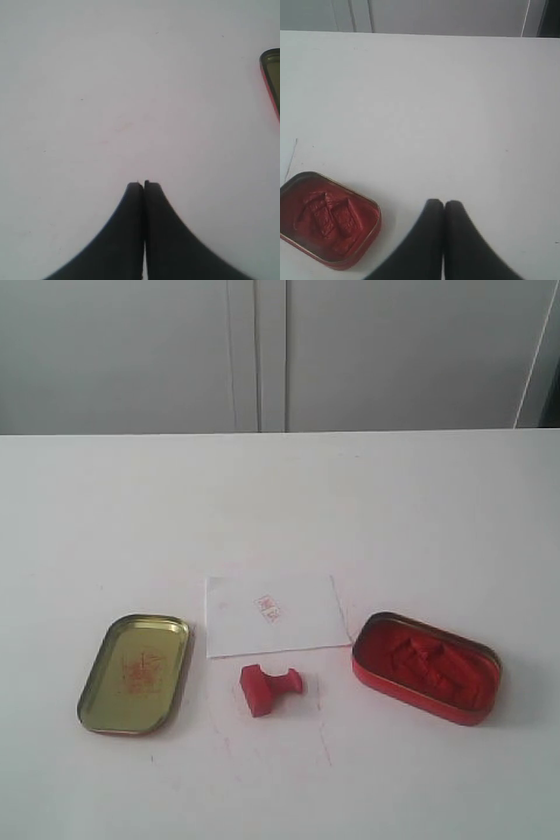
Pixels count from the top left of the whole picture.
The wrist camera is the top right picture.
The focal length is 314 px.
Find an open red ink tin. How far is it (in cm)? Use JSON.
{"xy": [321, 217], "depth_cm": 37.4}
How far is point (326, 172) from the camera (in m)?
0.436
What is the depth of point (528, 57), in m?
0.635
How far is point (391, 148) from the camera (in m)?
0.465
